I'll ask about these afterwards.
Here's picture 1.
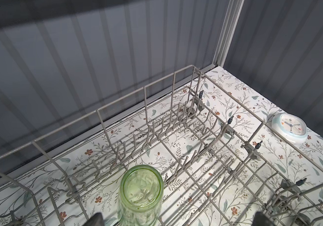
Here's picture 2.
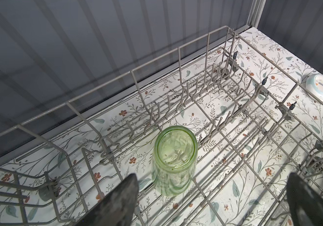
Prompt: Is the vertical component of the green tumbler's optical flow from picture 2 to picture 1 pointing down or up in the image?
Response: Down.

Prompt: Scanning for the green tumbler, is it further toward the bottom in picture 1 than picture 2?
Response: Yes.

